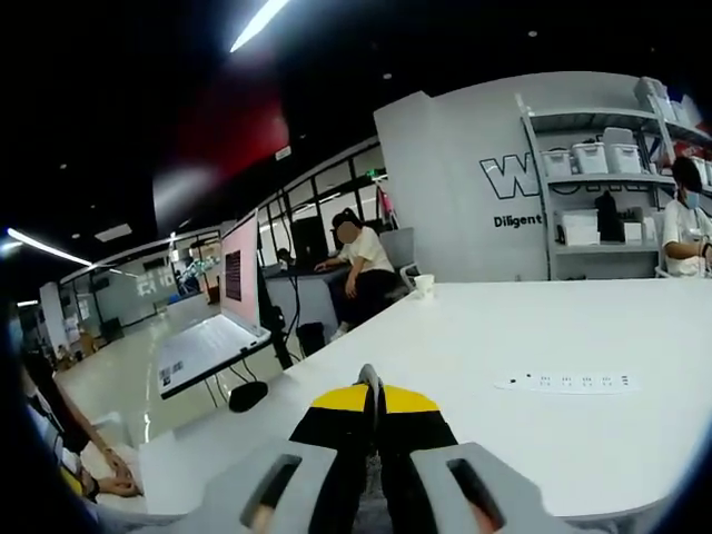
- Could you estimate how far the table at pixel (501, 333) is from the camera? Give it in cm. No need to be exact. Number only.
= 48
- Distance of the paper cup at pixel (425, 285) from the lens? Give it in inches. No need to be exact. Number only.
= 32
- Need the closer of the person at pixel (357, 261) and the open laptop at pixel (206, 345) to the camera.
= open laptop
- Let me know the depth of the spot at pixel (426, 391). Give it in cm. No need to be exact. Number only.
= 36
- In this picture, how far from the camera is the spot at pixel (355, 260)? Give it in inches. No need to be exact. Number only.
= 79
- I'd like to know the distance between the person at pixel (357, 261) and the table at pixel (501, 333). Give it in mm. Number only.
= 1584
